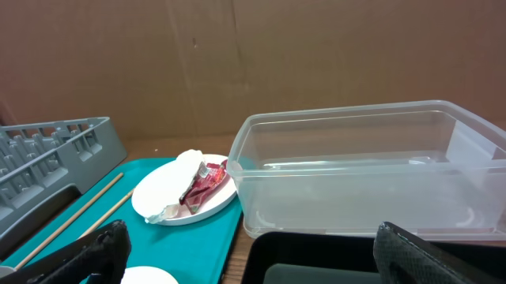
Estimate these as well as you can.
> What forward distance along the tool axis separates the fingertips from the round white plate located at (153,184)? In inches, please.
Close to 12.1 inches.
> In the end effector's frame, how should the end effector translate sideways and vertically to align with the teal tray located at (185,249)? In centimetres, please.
To line the gripper up with the teal tray located at (185,249) in its own frame, it should move 8.6 centimetres to the left and 19.7 centimetres down.
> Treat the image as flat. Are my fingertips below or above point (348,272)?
The fingertips appear above point (348,272) in the image.
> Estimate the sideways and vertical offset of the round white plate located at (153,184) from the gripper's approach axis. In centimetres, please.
The gripper should go 17.3 centimetres to the left and 18.6 centimetres down.
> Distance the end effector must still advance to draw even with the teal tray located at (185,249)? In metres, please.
0.172 metres ahead.
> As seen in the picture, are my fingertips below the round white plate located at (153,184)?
Yes.
